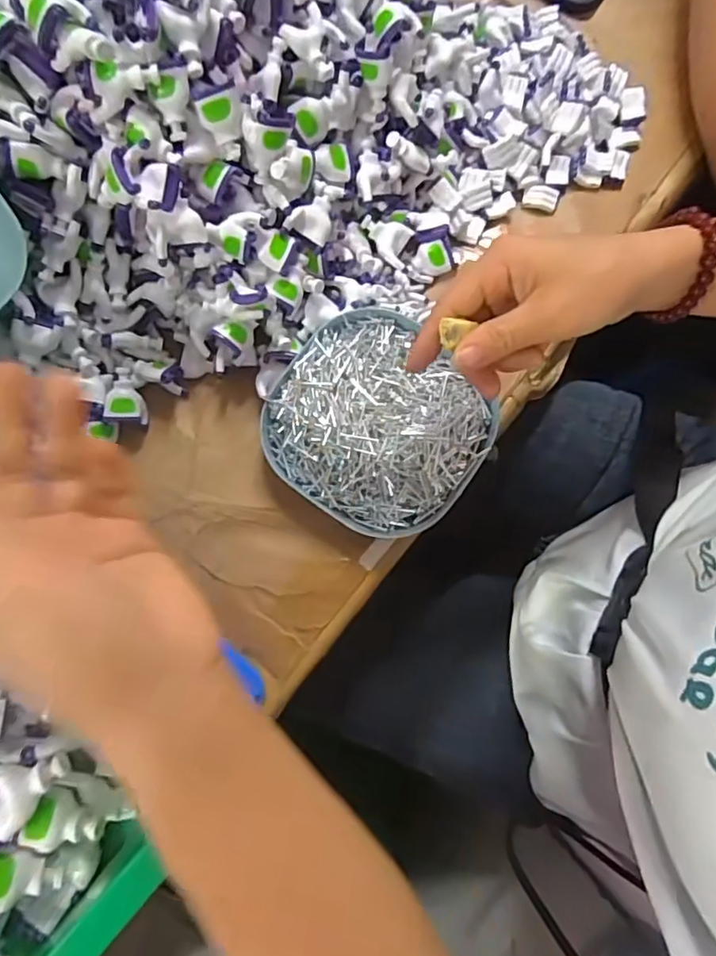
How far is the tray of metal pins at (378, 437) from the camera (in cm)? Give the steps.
Opposite edges: (291, 360), (463, 493)
Real size ~ 15.0 cm
Size in the image = sqrt((463 - 291)**2 + (493 - 360)**2) = 217 px
Focal length ~ 560 px
Distance = focal length * real size / size in the image = 560 * 15.0 / 217 = 38.7 cm
